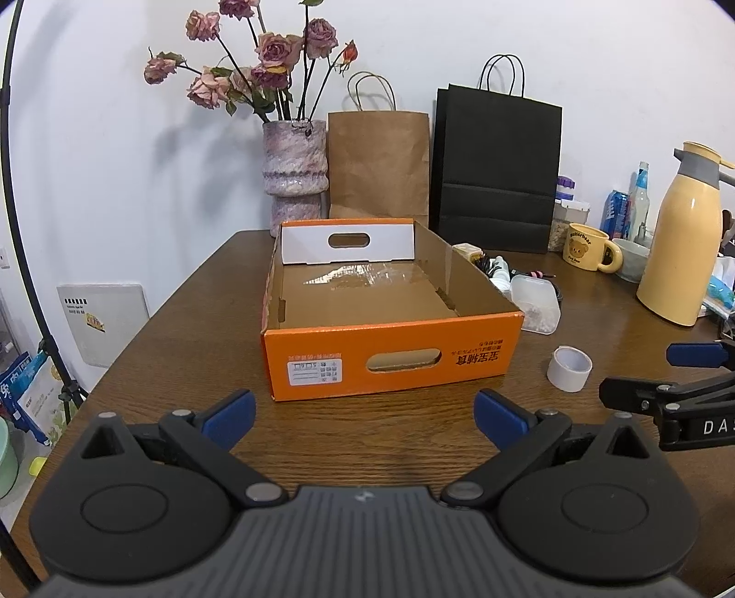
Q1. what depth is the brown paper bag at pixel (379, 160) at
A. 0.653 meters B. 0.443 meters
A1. A

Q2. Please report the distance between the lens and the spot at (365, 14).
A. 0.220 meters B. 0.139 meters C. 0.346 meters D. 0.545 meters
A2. D

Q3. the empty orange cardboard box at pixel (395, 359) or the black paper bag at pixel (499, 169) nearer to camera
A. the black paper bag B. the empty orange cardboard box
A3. B

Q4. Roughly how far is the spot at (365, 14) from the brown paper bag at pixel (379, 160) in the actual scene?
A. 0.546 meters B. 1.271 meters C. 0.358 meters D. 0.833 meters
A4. C

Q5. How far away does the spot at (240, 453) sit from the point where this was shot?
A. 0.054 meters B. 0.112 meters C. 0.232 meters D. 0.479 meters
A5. C

